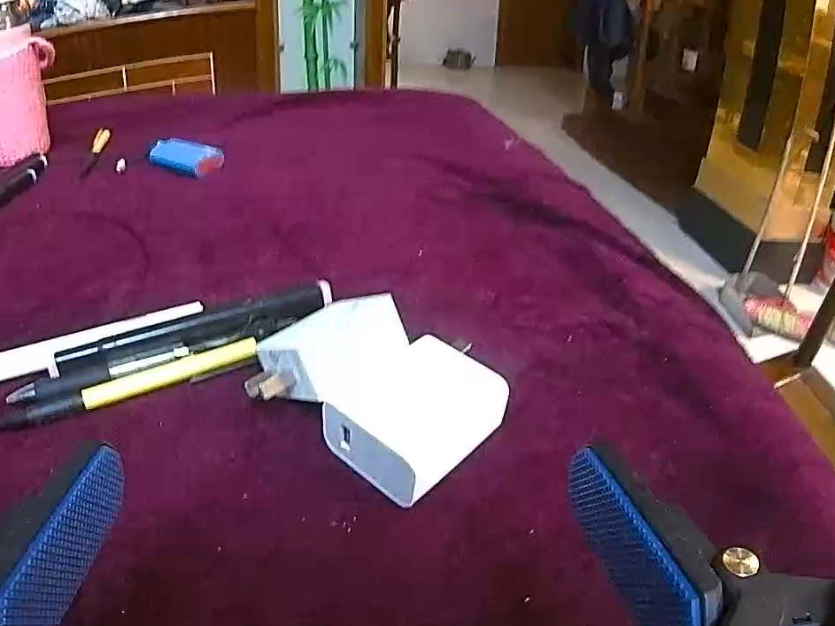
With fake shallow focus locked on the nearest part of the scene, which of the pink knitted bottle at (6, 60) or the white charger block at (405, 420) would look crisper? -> the white charger block
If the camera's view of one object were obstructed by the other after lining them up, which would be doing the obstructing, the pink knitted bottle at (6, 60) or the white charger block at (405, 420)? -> the white charger block
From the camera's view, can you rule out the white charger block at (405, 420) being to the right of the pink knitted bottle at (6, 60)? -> no
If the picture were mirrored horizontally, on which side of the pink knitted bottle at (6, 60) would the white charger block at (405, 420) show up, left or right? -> left
